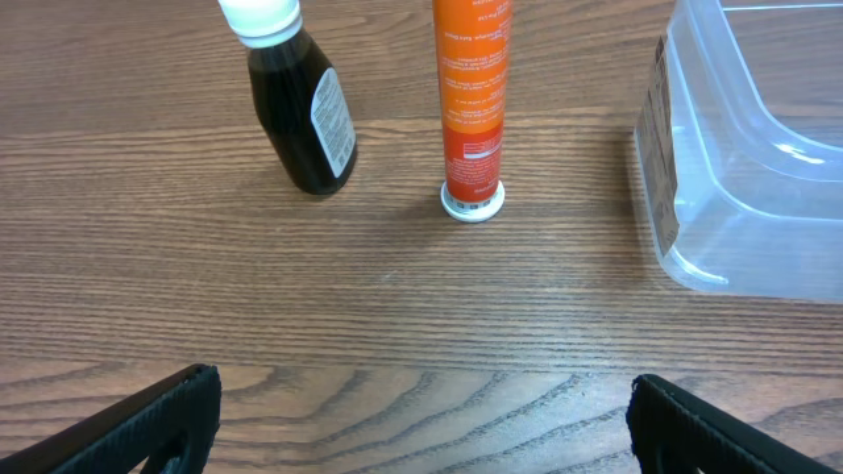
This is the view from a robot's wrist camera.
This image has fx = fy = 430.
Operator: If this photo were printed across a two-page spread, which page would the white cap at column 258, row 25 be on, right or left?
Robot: left
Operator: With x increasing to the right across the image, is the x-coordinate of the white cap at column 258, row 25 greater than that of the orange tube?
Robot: no
